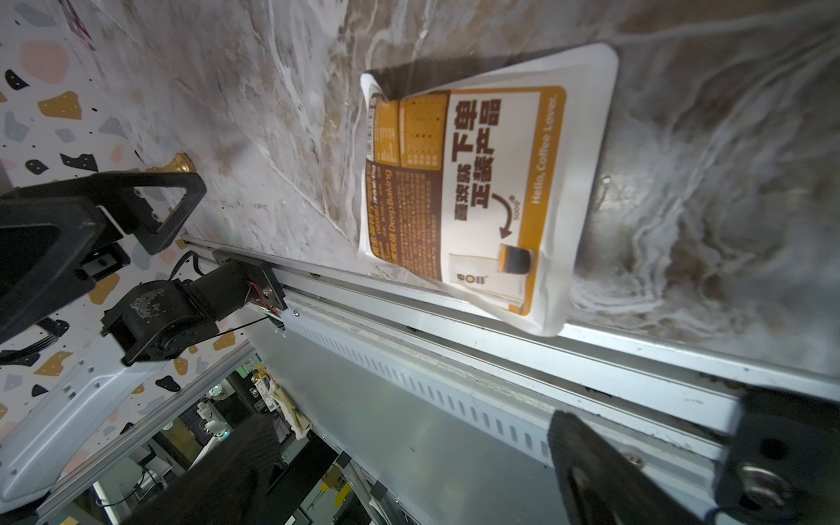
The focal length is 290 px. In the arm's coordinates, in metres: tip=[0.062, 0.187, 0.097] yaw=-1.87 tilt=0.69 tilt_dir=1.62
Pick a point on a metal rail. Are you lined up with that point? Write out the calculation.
Metal rail: pixel (349, 280)
Going straight down, the gripper lands at: (495, 315)
Error right in the image ≈ -0.141 m
Error up in the image ≈ -0.080 m, after correcting for the viewing angle (in raw pixels, the point is above the landing spot)
Image right, in the arm's axes = (cos(yaw), sin(yaw)) = (cos(-1.87), sin(-1.87)) = (-0.295, -0.956)
Image up, in the arm's axes = (-sin(yaw), cos(yaw)) = (0.956, -0.295)
Move = error right × image right + error up × image up = -0.141 × (-0.295, -0.956) + (-0.080) × (0.956, -0.295) = (-0.035, 0.158) m
Goal = tip + move = (0.062, 0.187) + (-0.035, 0.158) = (0.027, 0.345) m
Length of the move = √((-0.035)² + 0.158²) = 0.162 m
Lined up (within 0.02 m)? 0.162 ≥ 0.02, so no
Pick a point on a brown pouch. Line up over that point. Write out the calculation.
Brown pouch: pixel (477, 182)
Going straight down, the gripper lands at: (495, 315)
Error right in the image ≈ -0.021 m
Error up in the image ≈ 0.050 m
Image right, in the arm's axes = (cos(yaw), sin(yaw)) = (cos(-1.87), sin(-1.87)) = (-0.295, -0.956)
Image up, in the arm's axes = (-sin(yaw), cos(yaw)) = (0.956, -0.295)
Move = error right × image right + error up × image up = -0.021 × (-0.295, -0.956) + 0.050 × (0.956, -0.295) = (0.054, 0.005) m
Goal = tip + move = (0.062, 0.187) + (0.054, 0.005) = (0.116, 0.192) m
Length of the move = √(0.054² + 0.005²) = 0.054 m
Lined up to begin with (within 0.02 m)? 0.054 ≥ 0.02, so no
